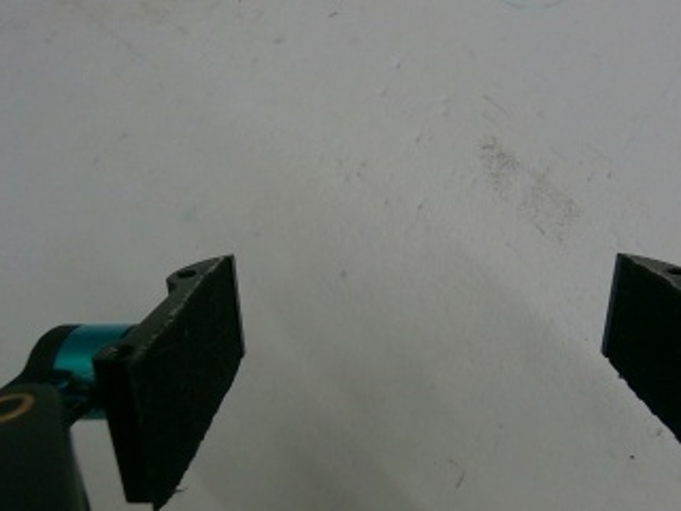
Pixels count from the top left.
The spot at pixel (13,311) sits 0.156 m from the camera.
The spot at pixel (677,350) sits 0.077 m from the camera.
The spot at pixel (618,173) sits 0.200 m from the camera.
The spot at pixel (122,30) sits 0.211 m from the camera.
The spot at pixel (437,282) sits 0.171 m from the camera.
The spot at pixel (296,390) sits 0.152 m from the camera.
